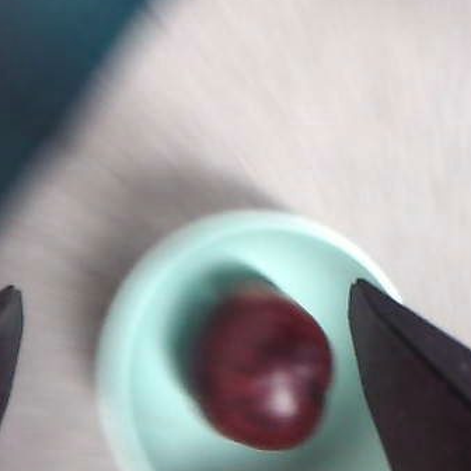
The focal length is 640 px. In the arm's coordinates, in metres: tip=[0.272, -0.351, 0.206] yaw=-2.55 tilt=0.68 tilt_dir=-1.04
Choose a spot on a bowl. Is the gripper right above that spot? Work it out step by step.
Bowl: at (152, 344)
Where the gripper would land: (172, 335)
Offset right in the picture: about -0.010 m
Offset up in the picture: about -0.004 m
Picture right, in the arm's axes = (cos(yaw), sin(yaw)) = (cos(-2.55), sin(-2.55)) = (-0.830, -0.558)
Picture up, in the arm's axes = (-sin(yaw), cos(yaw)) = (0.558, -0.830)
Move = offset right * picture right + offset up * picture up = -0.010 * (-0.830, -0.558) + (-0.004) * (0.558, -0.830) = (0.006, 0.009) m
New position = tip + move = (0.272, -0.351) + (0.006, 0.009) = (0.278, -0.342) m
Distance to move = sqrt(0.006^2 + 0.009^2) = 0.011 m
Lined up (within 0.02 m)? 0.011 < 0.02, so yes
